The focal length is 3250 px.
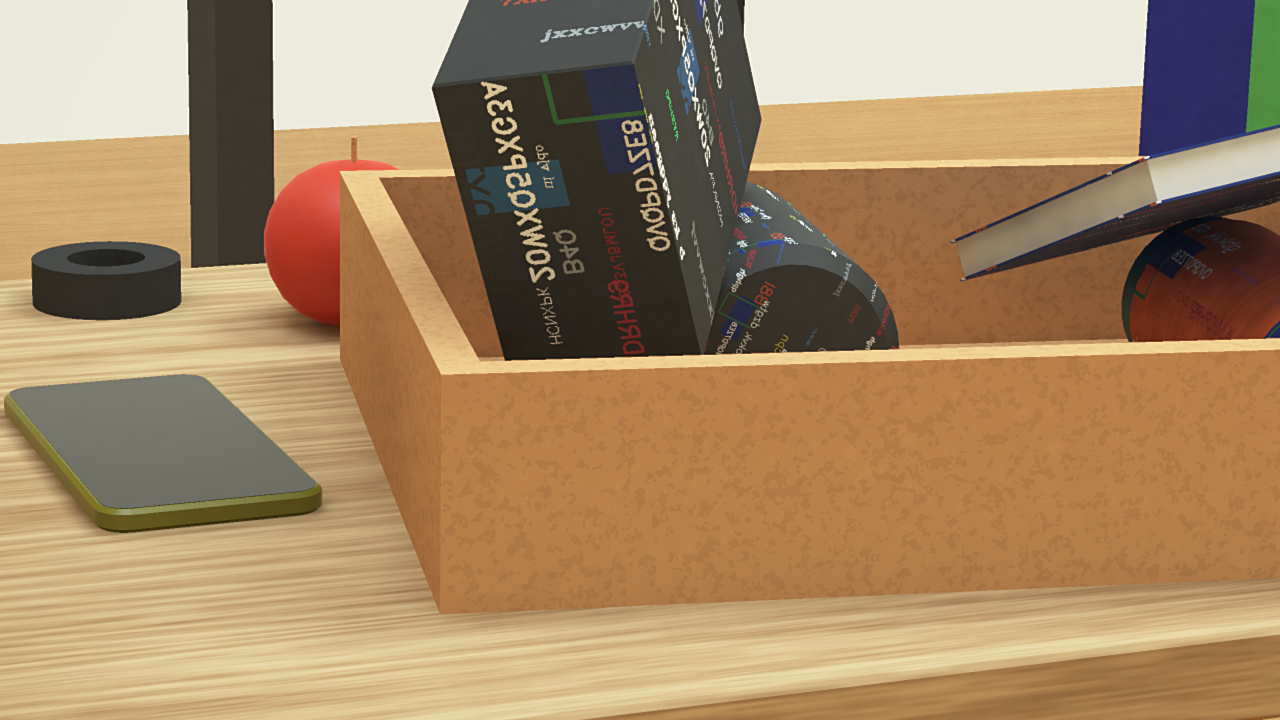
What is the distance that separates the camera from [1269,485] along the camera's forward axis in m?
1.022

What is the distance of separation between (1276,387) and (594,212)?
22.0cm

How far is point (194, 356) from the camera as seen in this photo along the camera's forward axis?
1.266 m

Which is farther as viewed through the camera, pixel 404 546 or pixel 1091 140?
pixel 1091 140

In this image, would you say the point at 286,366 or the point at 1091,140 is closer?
the point at 286,366

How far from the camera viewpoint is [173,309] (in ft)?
4.389

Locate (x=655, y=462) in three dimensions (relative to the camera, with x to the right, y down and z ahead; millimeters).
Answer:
(5, 31, 981)

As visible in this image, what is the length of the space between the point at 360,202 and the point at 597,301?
0.585ft

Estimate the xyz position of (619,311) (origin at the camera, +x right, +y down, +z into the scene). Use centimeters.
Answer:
(-0.7, -1.6, 104.3)

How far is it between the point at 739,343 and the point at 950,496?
0.126 meters

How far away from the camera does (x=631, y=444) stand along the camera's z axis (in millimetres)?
978

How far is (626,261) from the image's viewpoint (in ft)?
3.387

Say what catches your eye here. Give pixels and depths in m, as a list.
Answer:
- phone (159, 453): 1.109 m

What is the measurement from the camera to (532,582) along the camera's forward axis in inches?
38.73

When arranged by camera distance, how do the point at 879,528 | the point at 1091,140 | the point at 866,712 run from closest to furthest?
the point at 866,712
the point at 879,528
the point at 1091,140

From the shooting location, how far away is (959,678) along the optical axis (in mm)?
947

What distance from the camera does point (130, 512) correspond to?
1049mm

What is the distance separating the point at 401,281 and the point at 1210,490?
272mm
